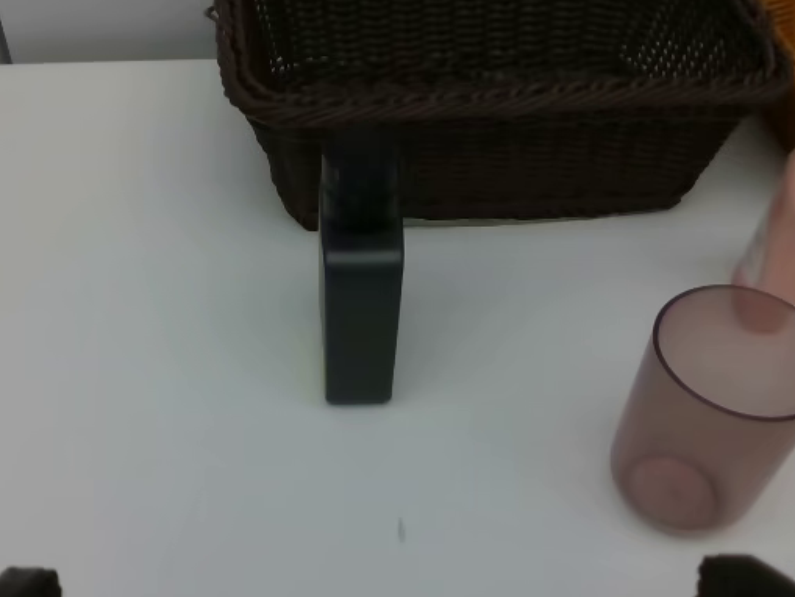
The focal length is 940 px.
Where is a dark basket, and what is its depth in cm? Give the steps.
Location: (533, 97)
Edge pixels: (236, 104), (761, 104)
Span in pixels = 761 - 236 = 525 px
Real span ~ 26.3 cm
Depth = focal length * real span / span in pixels = 940 * 26.3 / 525 = 47.1 cm
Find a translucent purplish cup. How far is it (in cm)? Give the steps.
Location: (730, 389)
Edge pixels: (633, 508), (784, 301)
Span in pixels = sqrt((784 - 633)**2 + (508 - 301)**2) = 256 px
Real span ~ 11.0 cm
Depth = focal length * real span / span in pixels = 940 * 11.0 / 256 = 40.4 cm
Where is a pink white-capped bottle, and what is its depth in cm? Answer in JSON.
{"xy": [786, 252], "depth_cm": 46.3}
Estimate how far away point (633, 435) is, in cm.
40.8
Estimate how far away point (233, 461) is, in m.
0.443
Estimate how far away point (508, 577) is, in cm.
41.0
